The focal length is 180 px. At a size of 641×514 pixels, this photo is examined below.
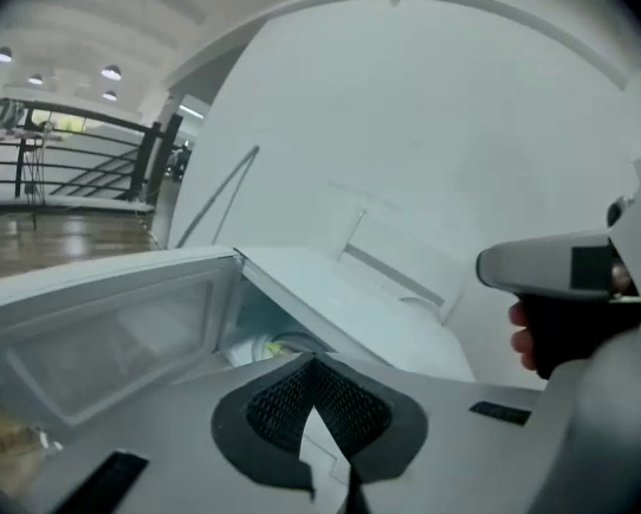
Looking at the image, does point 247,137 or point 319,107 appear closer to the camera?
point 319,107

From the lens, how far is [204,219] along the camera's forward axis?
883mm

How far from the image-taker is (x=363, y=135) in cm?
50.9

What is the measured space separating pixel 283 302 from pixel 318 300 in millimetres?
49

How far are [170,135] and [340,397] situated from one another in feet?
8.636

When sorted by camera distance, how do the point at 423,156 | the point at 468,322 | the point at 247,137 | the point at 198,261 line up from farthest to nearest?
the point at 247,137
the point at 423,156
the point at 468,322
the point at 198,261

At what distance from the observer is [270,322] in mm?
431

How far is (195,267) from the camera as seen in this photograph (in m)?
0.190

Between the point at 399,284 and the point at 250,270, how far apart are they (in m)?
0.373

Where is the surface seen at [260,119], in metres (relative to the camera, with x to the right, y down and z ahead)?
(-0.270, -0.654, 0.701)

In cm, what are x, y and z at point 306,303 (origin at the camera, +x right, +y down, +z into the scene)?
(-1.7, 5.9, 21.9)

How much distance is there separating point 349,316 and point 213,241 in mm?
868

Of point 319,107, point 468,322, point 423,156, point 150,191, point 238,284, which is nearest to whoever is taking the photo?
point 238,284

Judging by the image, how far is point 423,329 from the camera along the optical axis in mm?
300

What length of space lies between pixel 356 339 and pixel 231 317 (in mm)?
246

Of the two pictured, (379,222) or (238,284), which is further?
(379,222)

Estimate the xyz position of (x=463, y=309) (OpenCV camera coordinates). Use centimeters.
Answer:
(38.3, 13.5, 39.8)

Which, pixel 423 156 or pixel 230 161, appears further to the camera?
pixel 230 161

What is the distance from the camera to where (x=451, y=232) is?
1.360 feet

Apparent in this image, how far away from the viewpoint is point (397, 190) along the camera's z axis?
1.552 feet

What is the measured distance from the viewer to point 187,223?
3.214 ft

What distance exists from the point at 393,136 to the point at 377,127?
0.204ft

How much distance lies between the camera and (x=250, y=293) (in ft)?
1.060
